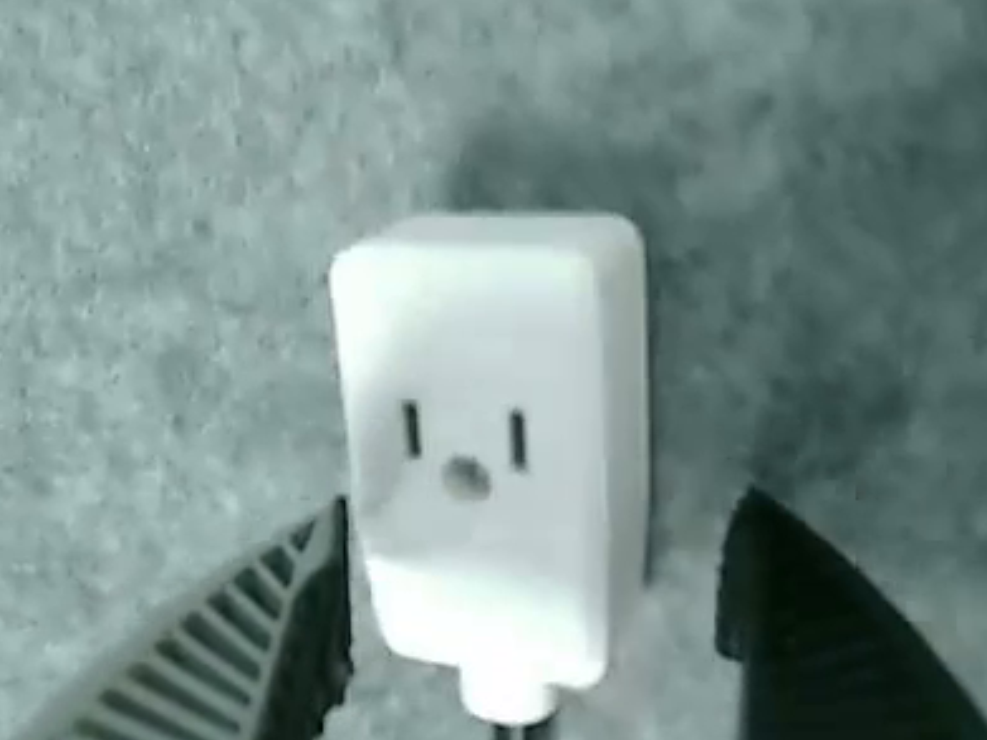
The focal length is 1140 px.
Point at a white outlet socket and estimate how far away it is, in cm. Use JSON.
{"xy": [488, 387], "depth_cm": 13.3}
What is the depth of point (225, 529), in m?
0.184
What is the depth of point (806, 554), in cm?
11.5
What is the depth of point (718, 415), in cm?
15.3
